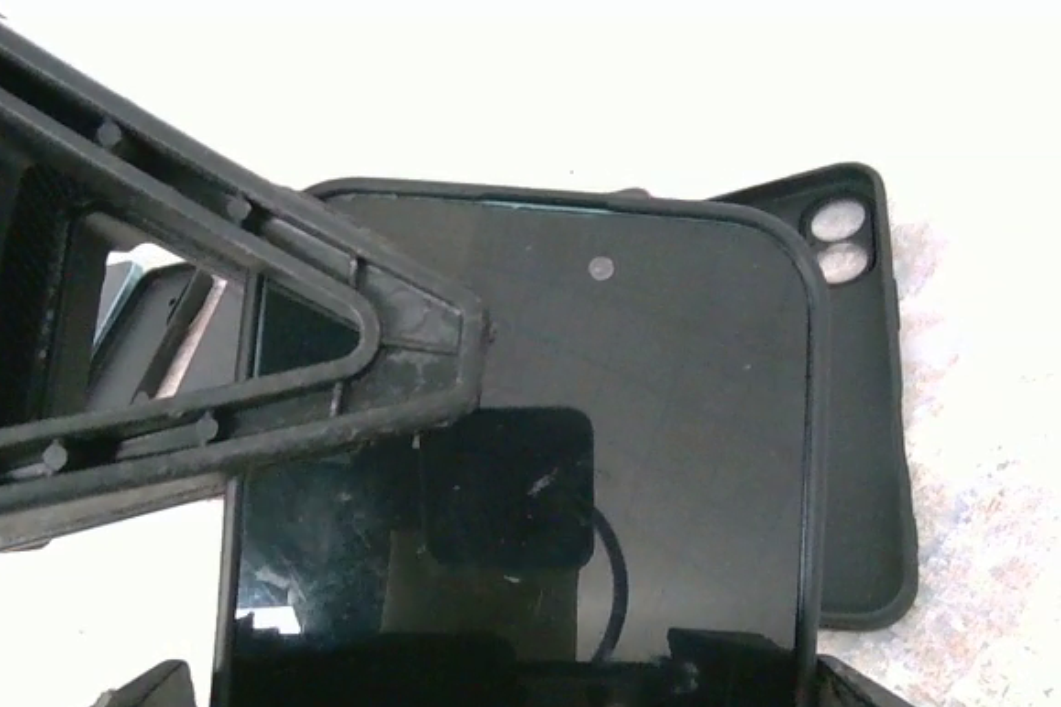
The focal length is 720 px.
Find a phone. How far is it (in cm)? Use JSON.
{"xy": [521, 645], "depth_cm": 8.9}
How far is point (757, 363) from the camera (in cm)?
9.3
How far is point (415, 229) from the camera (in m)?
0.095
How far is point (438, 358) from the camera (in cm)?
8.4
